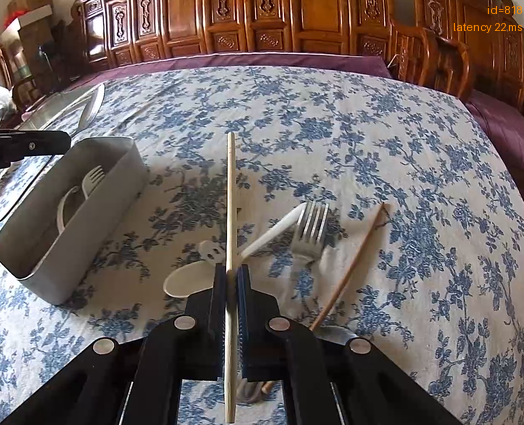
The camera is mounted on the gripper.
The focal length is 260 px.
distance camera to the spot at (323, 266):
21.2 centimetres
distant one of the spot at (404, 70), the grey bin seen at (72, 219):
the spot at (404, 70)
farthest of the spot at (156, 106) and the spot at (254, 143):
the spot at (156, 106)
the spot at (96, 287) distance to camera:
20.2 centimetres
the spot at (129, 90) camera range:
55.3 centimetres
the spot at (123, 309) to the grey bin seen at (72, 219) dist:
9.4 centimetres
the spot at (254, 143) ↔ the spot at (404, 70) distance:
75.8 centimetres
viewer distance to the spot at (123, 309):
18.9 centimetres
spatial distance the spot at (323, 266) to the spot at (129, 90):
62.9 centimetres
